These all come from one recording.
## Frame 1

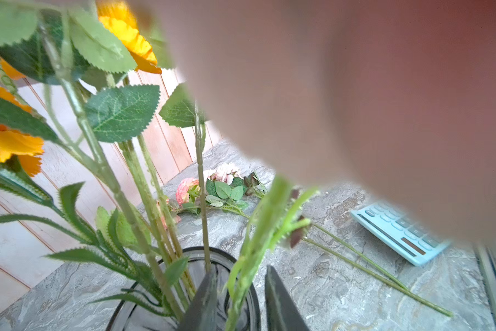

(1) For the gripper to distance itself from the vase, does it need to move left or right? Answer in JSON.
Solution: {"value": "right"}
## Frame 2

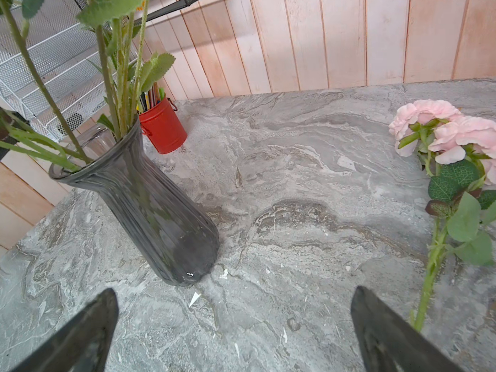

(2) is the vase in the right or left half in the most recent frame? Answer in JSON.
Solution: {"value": "left"}
